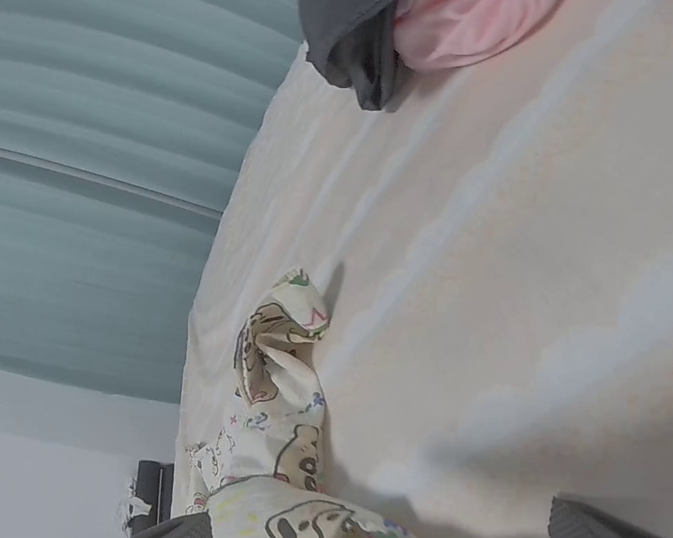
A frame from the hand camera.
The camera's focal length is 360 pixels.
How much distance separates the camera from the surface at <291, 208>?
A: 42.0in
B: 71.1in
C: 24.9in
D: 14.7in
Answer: D
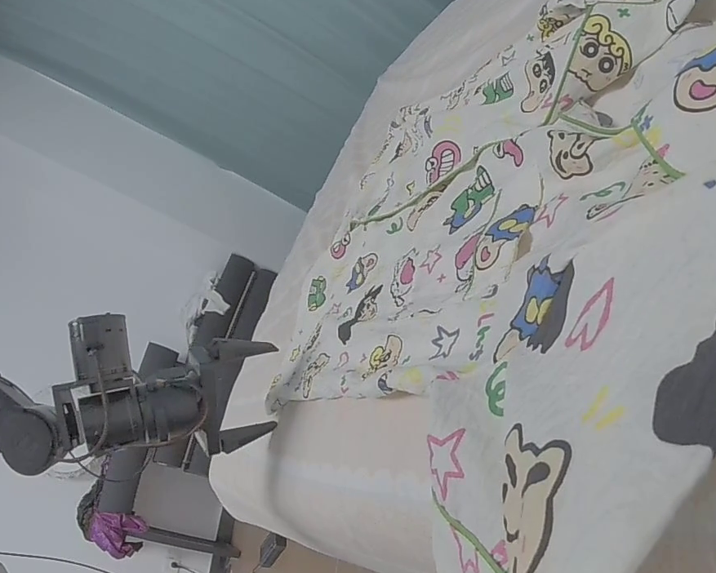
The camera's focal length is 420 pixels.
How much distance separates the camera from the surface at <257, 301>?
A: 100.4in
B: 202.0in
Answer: A
